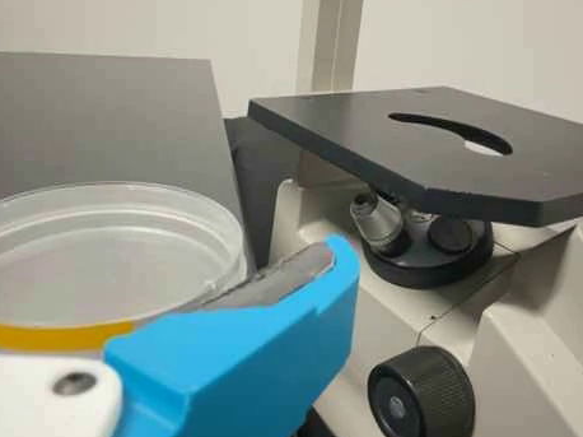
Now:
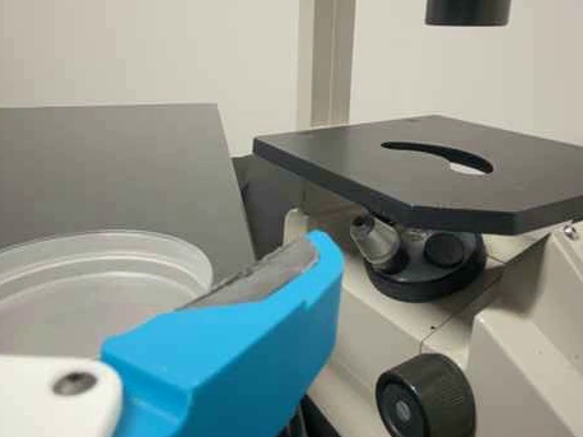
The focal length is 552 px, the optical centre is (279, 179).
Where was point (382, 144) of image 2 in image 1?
[390, 115]
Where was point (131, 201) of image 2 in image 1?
[112, 163]
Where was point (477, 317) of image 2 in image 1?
[486, 312]
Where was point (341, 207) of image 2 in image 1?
[340, 180]
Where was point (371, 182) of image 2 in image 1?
[379, 158]
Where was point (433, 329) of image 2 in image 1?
[433, 319]
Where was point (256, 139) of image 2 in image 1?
[252, 101]
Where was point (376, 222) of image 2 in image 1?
[378, 200]
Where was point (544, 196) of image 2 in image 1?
[571, 185]
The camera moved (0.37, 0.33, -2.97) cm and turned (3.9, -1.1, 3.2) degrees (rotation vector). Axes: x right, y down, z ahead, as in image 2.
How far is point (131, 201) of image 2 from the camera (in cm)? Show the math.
Match in image 1: (112, 163)
Lens distortion: small
Corrected for the turn = (112, 163) rotated by (-3.9, 1.1, -3.2) degrees = (124, 210)
Parallax in y = 210 - 201 = 9 px, too small to triangulate
Estimated depth ~ 33.3 cm
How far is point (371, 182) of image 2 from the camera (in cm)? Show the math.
Match in image 1: (379, 158)
Lens distortion: small
Corrected for the turn = (379, 158) rotated by (-3.9, 1.1, -3.2) degrees = (390, 190)
Parallax in x = 390 - 371 = 19 px
Pixels from centre = 390 - 279 = 111 px
Depth = (focal length * move right - pixels from centre * move ahead) / parallax = (552 * 0.37 - 111 * (-2.97)) / 19 = (204.24 - (-329.67)) / 19 = 533.91 / 19 = 28.1 cm
